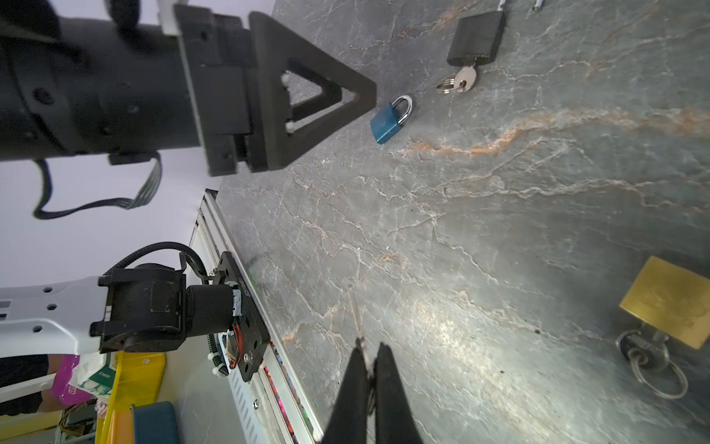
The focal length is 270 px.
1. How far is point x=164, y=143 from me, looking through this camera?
143 mm
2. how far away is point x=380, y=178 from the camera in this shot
236 mm
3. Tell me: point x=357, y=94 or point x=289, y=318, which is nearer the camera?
Point x=357, y=94
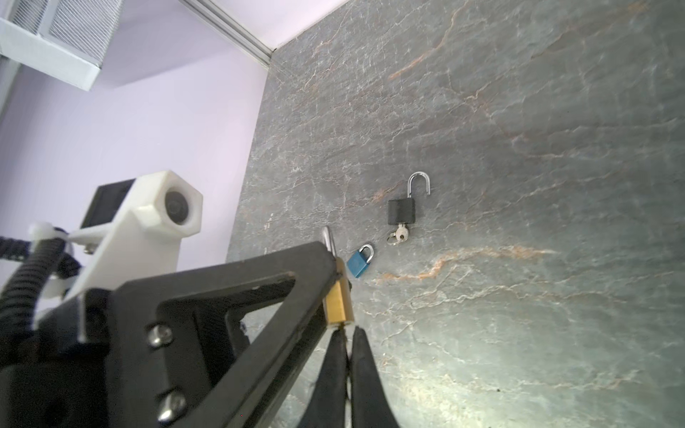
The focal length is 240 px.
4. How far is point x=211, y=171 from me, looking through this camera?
594 mm
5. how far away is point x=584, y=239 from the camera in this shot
190 mm
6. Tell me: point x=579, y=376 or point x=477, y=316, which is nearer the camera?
Point x=579, y=376
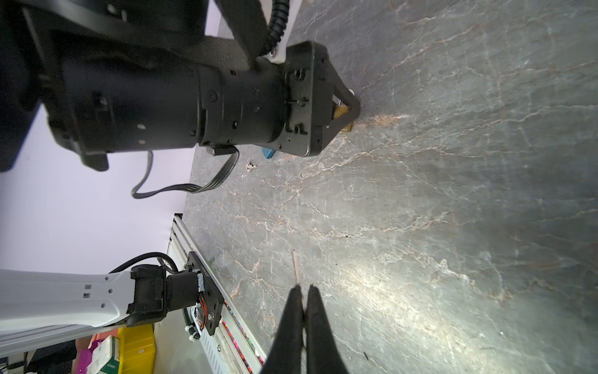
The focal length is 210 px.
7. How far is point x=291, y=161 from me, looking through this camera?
289 mm
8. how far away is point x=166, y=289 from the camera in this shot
378 mm
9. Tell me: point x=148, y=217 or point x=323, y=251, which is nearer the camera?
Point x=323, y=251
